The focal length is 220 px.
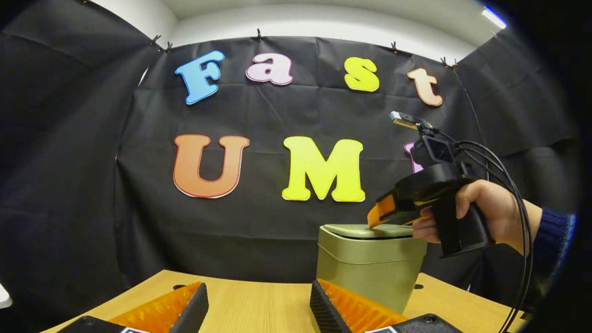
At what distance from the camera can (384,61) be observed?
1.04m

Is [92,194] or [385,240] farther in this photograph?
[92,194]

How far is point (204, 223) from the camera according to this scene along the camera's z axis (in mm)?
700

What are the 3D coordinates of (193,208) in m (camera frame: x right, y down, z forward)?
(-0.368, 0.165, 0.704)

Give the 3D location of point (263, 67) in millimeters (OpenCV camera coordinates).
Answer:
(-136, -551, 951)

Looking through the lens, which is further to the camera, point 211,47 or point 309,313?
point 211,47

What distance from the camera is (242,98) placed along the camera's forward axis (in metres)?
0.89

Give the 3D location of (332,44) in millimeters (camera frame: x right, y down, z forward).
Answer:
(227, -773, 1022)

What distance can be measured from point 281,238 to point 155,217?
0.48 m

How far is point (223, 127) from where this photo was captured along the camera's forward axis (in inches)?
32.66

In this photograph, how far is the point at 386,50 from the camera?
106.4cm

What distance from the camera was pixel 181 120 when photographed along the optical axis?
794 millimetres

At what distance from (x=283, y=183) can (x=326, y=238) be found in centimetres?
44.1

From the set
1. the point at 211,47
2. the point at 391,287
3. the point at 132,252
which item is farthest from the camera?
the point at 211,47

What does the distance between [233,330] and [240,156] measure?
0.66 metres

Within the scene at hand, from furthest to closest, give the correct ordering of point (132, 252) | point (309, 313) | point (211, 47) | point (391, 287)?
point (211, 47), point (132, 252), point (309, 313), point (391, 287)

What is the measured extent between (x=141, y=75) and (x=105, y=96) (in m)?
0.28

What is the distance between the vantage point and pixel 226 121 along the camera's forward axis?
0.84 m

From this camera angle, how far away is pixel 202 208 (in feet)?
2.34

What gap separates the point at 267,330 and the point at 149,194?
66.6 cm

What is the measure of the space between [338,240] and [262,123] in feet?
2.20

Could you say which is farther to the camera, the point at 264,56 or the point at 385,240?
the point at 264,56

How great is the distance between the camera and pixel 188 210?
69.7 cm
